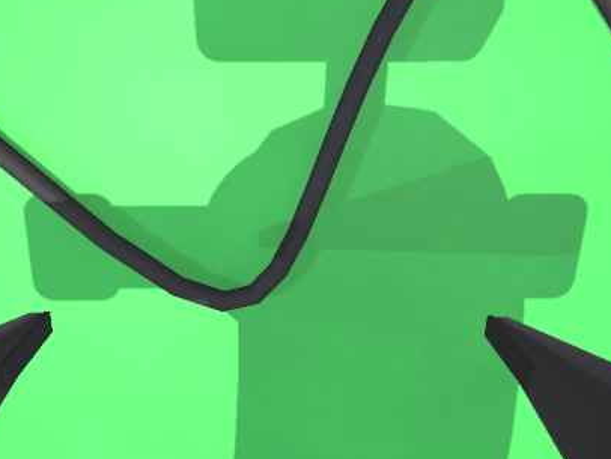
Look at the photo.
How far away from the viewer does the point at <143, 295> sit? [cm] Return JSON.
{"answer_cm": 13.9}
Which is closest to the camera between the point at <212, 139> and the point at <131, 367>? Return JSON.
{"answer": "point at <212, 139>"}
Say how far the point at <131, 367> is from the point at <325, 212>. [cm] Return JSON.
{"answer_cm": 7.8}
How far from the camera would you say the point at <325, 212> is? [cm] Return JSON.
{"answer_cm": 13.5}
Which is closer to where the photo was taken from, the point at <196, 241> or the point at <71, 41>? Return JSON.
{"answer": "point at <71, 41>"}
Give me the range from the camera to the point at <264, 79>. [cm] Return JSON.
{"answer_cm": 12.0}
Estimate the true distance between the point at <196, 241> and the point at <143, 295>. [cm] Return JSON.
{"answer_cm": 2.4}
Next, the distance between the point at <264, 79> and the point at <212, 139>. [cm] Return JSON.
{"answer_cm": 2.2}
